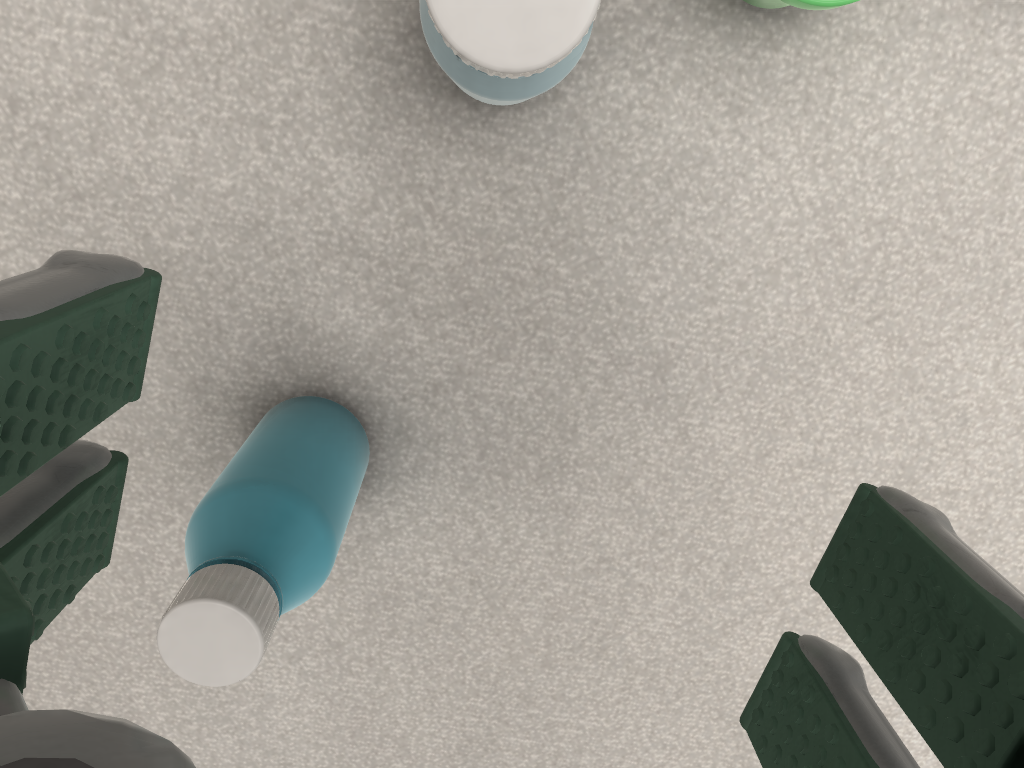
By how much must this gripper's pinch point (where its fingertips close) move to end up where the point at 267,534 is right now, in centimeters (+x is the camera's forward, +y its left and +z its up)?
(8.5, 6.2, -1.9)

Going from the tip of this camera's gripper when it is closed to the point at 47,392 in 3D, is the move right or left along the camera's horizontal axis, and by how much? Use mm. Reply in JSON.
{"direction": "left", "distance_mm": 49}

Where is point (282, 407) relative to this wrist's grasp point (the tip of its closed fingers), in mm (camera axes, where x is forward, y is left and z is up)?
(156, 79, 14)

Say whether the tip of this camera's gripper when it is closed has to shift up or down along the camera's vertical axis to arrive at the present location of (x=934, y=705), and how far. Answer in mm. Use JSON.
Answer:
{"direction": "down", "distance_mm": 19}

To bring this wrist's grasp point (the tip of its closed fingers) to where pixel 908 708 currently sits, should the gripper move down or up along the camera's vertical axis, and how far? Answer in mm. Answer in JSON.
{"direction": "down", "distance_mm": 21}

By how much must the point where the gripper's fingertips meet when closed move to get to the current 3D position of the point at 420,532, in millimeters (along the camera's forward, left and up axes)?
(188, 33, -38)

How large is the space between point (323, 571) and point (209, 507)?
3.7 cm

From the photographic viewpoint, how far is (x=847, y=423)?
12.02 inches

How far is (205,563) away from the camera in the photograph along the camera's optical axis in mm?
201

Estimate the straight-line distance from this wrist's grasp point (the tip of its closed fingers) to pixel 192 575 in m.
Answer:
0.108

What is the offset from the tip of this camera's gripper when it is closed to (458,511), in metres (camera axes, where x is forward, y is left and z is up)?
(0.185, 0.017, -0.029)

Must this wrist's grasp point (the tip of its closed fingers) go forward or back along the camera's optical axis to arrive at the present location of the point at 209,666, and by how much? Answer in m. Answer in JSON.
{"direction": "forward", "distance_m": 0.063}

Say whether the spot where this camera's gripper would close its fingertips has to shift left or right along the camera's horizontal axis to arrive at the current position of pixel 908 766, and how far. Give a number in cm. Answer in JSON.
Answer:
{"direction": "right", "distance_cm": 6.0}

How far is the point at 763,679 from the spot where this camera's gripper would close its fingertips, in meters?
0.058

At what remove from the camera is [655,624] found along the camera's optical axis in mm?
333

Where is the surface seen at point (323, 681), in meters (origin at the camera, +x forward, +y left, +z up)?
(0.337, 0.082, -0.129)

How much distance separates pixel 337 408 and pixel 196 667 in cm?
11.6

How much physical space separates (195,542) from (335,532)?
3.9cm

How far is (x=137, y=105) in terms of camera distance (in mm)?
260

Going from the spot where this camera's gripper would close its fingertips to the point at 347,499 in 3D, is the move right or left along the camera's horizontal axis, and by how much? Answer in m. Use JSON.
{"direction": "left", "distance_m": 0.049}
